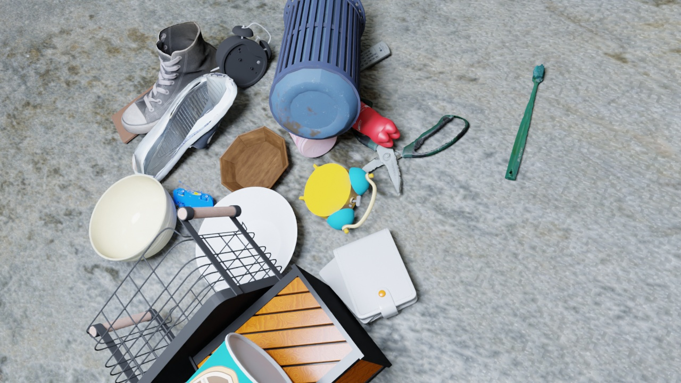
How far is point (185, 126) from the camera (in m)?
0.858
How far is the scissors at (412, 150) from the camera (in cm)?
77.0
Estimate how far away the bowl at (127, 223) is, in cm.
83.0
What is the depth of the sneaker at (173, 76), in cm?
90.7
